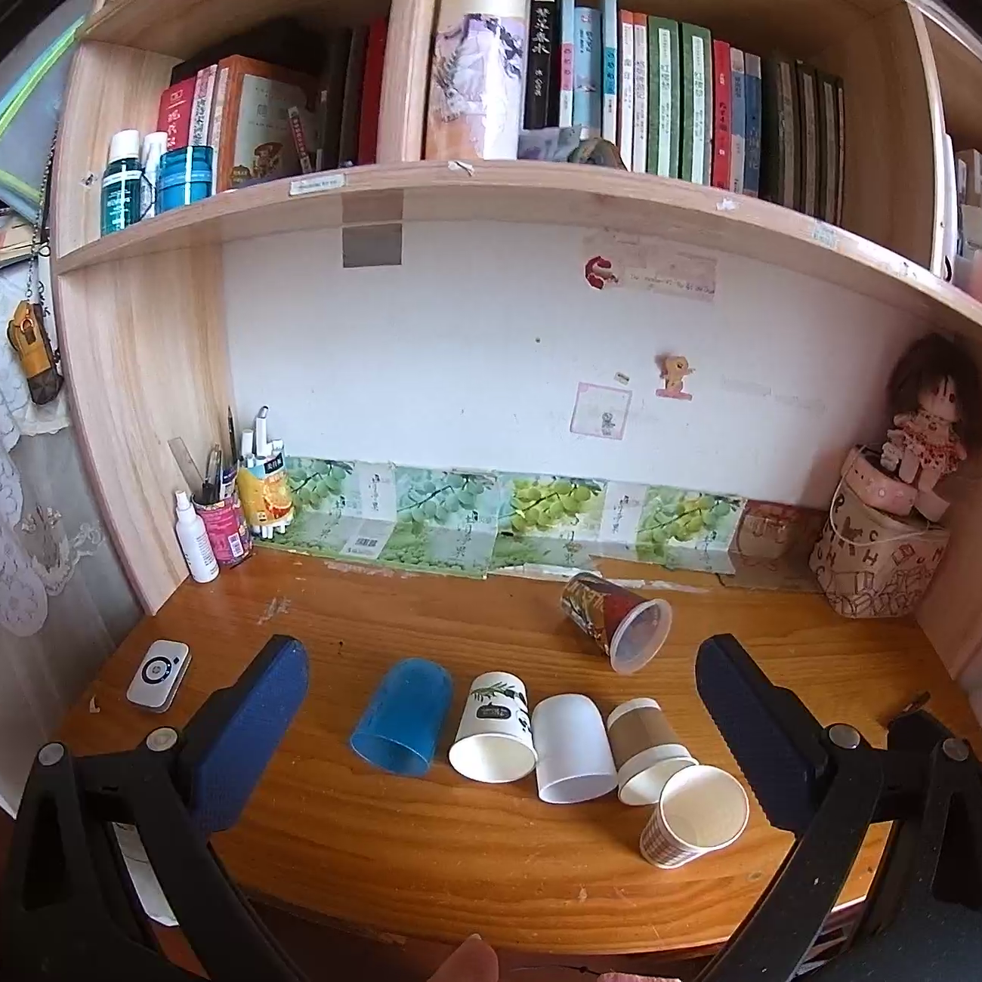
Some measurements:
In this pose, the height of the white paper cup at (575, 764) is 54 mm.
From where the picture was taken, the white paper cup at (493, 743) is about 338 mm away.
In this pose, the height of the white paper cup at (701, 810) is 84 mm.
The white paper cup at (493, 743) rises 67 mm from the table.
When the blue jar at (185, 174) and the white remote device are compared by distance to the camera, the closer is the blue jar.
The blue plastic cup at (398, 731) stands 57 mm high.
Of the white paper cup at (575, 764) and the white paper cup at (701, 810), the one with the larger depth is the white paper cup at (575, 764).
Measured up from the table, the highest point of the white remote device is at 18 mm.
